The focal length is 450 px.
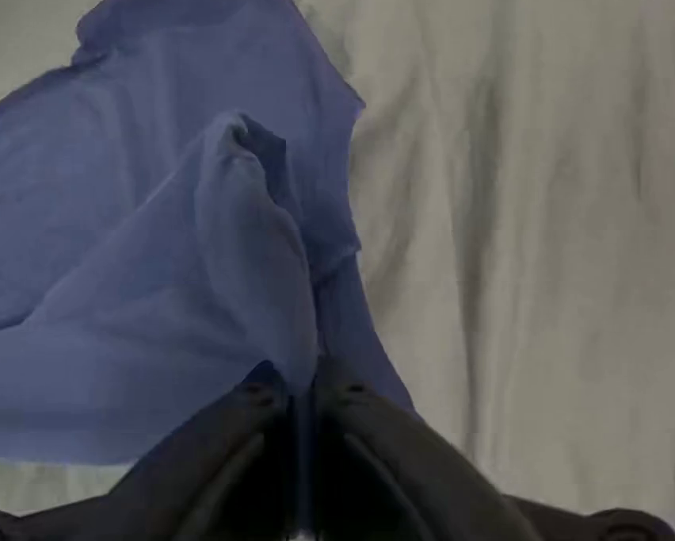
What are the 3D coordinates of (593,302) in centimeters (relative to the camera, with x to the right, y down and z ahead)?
(11.7, 1.9, 18.9)

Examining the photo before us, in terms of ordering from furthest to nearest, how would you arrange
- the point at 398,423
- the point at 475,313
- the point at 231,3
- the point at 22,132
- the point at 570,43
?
the point at 22,132 > the point at 231,3 > the point at 570,43 > the point at 475,313 > the point at 398,423

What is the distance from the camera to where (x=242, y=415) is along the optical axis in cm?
8.4

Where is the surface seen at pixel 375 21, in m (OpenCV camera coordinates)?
(0.029, -0.173, 0.283)

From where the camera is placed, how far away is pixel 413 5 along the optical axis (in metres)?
0.279

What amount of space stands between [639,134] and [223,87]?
0.241m

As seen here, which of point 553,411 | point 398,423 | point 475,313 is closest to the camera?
point 398,423

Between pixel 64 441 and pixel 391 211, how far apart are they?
0.207 metres

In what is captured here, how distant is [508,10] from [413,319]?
0.216m

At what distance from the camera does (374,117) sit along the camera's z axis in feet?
0.834

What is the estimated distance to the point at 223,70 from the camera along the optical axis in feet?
0.805

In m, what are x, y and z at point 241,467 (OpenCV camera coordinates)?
(-0.016, 0.034, 0.073)

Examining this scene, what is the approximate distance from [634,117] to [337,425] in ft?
0.780

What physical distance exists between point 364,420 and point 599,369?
0.149 meters

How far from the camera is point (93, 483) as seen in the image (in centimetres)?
21.6

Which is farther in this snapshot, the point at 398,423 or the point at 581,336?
the point at 581,336

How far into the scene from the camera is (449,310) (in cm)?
20.7

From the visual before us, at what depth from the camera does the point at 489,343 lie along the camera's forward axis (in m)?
0.197

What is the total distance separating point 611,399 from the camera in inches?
6.83

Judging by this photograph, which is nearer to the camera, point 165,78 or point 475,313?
point 475,313

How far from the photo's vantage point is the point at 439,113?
243 millimetres

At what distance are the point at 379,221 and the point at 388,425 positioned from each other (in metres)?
0.161

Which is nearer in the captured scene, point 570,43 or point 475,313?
point 475,313
